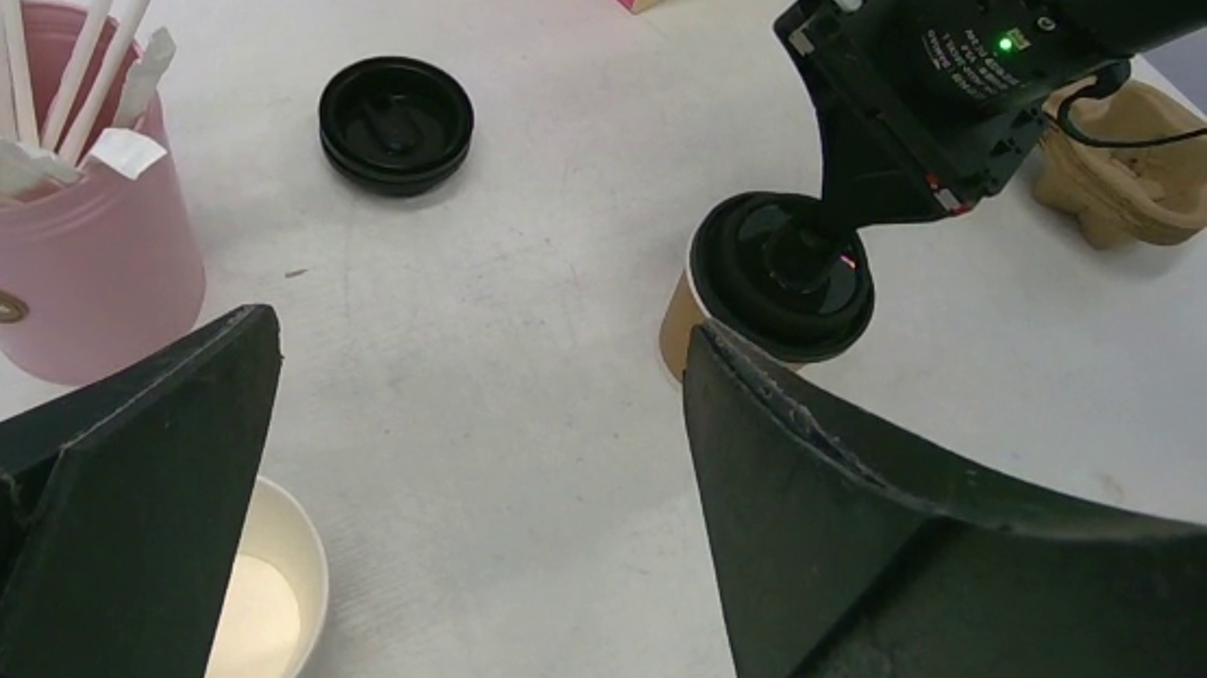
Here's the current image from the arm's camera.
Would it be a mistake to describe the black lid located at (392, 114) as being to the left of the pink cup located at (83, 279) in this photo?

yes

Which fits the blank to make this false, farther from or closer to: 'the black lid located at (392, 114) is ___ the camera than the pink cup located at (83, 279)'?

closer to

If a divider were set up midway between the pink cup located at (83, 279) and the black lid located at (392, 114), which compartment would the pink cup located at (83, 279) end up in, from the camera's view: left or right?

left

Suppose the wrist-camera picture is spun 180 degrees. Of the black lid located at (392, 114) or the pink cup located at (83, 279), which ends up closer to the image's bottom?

the black lid

